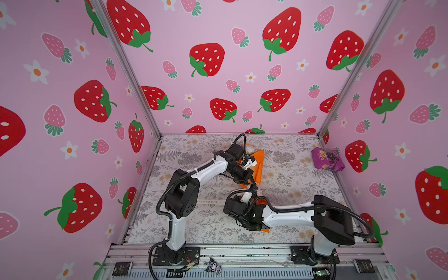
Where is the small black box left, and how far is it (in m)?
(120, 268), 0.706 m
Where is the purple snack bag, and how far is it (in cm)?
(327, 159), 102.1 cm
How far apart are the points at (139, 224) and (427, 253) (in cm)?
116.2
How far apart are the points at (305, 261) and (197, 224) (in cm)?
51.2
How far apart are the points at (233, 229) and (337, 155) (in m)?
0.771
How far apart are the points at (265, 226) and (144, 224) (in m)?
0.613
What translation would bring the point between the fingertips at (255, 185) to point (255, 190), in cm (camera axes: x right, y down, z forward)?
-1.5, 0.2, -10.4
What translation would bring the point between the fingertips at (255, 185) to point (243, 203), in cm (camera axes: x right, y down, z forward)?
-6.6, 5.6, -11.5
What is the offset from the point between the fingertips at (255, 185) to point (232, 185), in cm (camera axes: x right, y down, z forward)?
-11.3, 2.9, 13.2
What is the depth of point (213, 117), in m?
1.173
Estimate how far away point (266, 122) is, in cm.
121.3
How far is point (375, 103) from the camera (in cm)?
80.4
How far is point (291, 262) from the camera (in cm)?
73.9
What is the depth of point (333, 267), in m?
0.705
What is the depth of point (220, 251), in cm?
77.7
